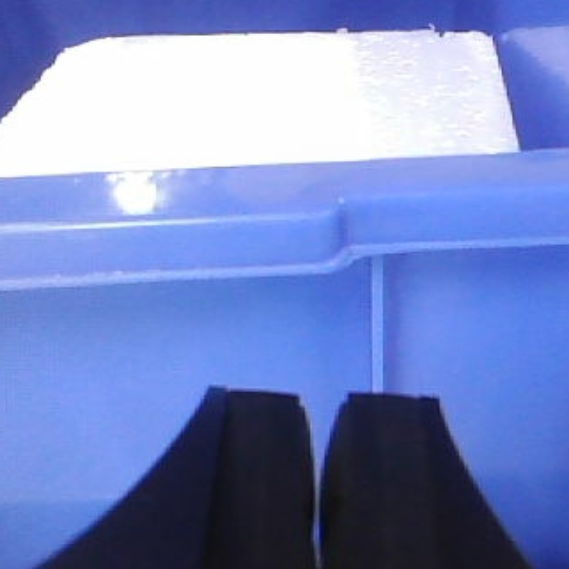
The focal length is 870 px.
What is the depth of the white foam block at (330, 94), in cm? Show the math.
Real size ~ 24.5 cm
Opposite edges: (13, 109), (504, 86)
Size in the image = sqrt((504 - 13)**2 + (109 - 86)**2) = 492 px
Distance = focal length * real size / size in the image = 870 * 24.5 / 492 = 43.3 cm
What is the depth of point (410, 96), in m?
0.42
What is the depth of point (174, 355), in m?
0.21
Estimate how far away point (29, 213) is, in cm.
17.0
